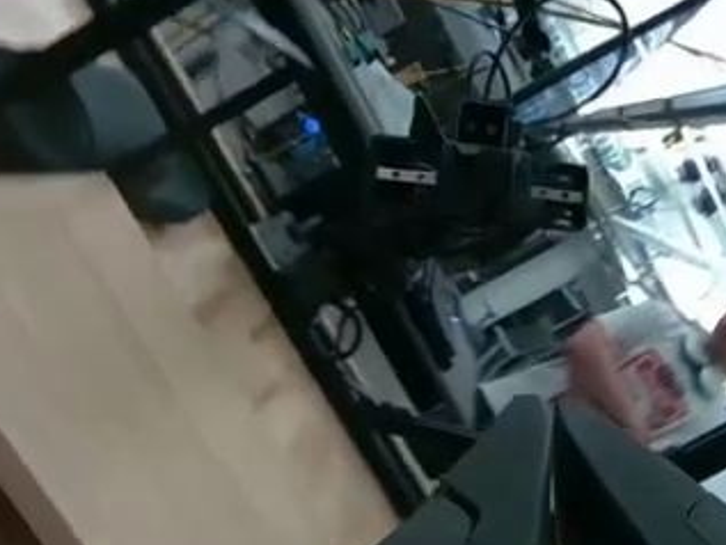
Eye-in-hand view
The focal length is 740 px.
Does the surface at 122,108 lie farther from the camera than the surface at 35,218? Yes
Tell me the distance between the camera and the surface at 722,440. Around 722 millimeters
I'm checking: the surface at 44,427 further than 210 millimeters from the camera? Yes
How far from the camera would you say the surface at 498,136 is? Around 602 millimeters
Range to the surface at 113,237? Around 501 millimeters
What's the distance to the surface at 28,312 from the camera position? Around 372 millimeters
